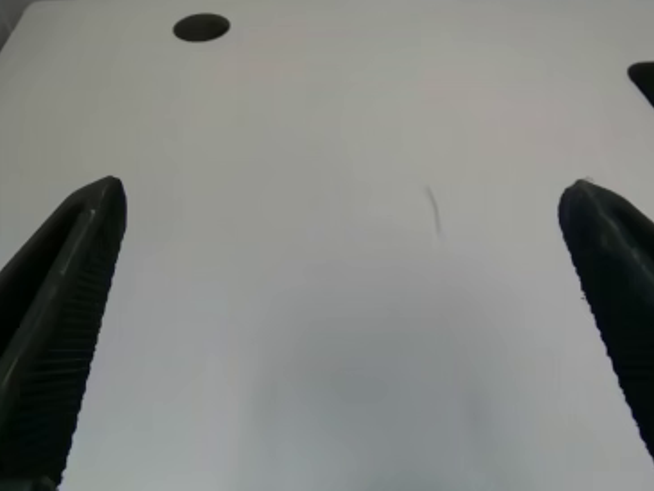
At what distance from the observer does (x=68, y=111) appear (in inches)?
19.28

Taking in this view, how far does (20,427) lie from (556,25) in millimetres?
629

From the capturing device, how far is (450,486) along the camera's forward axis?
290 mm

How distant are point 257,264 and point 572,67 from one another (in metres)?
0.36

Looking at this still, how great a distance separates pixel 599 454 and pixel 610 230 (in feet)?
0.80

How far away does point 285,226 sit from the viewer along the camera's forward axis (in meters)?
0.40

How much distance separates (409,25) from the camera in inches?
23.11

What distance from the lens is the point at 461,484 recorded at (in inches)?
11.46

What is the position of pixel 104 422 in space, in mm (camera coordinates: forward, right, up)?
(307, -119, -94)

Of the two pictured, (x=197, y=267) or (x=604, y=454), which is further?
(x=197, y=267)

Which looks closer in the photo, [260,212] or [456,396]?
[456,396]

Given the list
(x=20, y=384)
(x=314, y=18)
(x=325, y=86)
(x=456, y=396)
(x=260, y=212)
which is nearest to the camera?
(x=20, y=384)

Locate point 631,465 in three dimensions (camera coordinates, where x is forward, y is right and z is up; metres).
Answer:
(0.300, 0.151, -0.109)

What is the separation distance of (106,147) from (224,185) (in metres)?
0.11

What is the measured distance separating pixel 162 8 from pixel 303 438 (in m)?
0.51

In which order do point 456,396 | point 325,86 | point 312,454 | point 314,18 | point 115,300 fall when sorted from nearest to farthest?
point 312,454 → point 456,396 → point 115,300 → point 325,86 → point 314,18

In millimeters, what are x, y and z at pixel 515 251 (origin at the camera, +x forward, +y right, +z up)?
(392, 124, -4)

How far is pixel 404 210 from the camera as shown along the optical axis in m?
0.41

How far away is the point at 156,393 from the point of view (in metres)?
0.32

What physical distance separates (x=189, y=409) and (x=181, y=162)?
0.683 ft

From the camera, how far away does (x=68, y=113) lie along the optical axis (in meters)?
0.49

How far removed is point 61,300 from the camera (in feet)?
0.28

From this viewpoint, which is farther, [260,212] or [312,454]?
[260,212]
